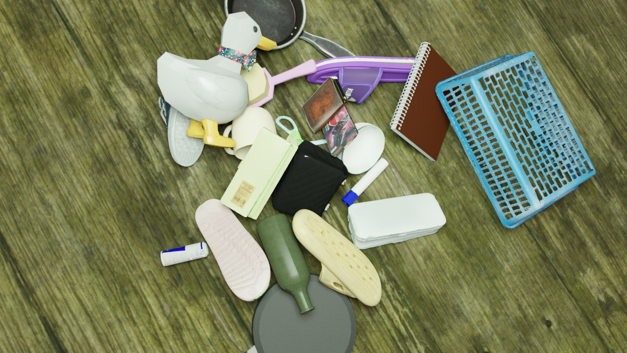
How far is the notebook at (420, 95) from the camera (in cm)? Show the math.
Endpoints: (422, 42), (435, 160)
Real size: about 26.6 cm
Size in the image = sqrt((435 - 422)^2 + (160 - 42)^2) = 119 px
Focal length: about 450 px
Depth = focal length * real size / size in the image = 450 * 26.6 / 119 = 100.6 cm
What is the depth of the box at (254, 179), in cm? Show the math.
Endpoints: (280, 136), (236, 212)
Real size: about 18.3 cm
Size in the image = sqrt((280 - 236)^2 + (212 - 136)^2) = 88 px
Depth = focal length * real size / size in the image = 450 * 18.3 / 88 = 93.6 cm
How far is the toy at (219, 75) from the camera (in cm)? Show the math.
Endpoints: (230, 13), (230, 147)
Real size: about 26.6 cm
Size in the image = 147 - 13 = 134 px
Depth = focal length * real size / size in the image = 450 * 26.6 / 134 = 89.3 cm
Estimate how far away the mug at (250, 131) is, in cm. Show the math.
Endpoints: (224, 150), (270, 114)
Real size: about 12.6 cm
Size in the image = sqrt((270 - 224)^2 + (150 - 114)^2) = 58 px
Depth = focal length * real size / size in the image = 450 * 12.6 / 58 = 97.8 cm
